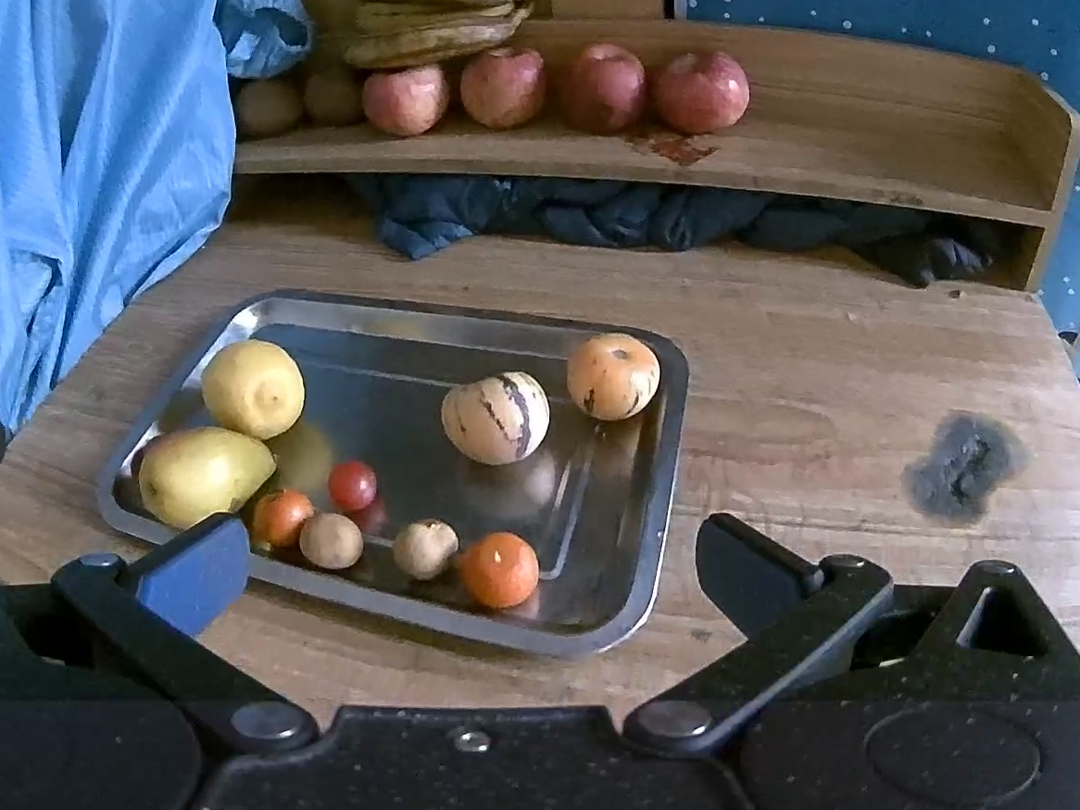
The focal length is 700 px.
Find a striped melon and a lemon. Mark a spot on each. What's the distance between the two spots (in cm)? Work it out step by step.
Striped melon: pixel (496, 416), depth ≈ 33.1 cm
Lemon: pixel (252, 389), depth ≈ 36.0 cm
Difference across the image ≈ 13.0 cm
Depth difference = 36.0 - 33.1 = 2.9 cm
Distance = sqrt(difference across the image^2 + depth difference^2) = sqrt(13.0^2 + 2.9^2) = 13.3 cm
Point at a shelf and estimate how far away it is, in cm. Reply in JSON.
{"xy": [883, 159], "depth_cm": 42.1}
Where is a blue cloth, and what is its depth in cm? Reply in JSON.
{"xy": [18, 85], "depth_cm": 37.5}
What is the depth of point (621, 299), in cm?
45.1
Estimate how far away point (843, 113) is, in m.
0.461
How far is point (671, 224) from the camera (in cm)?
47.4
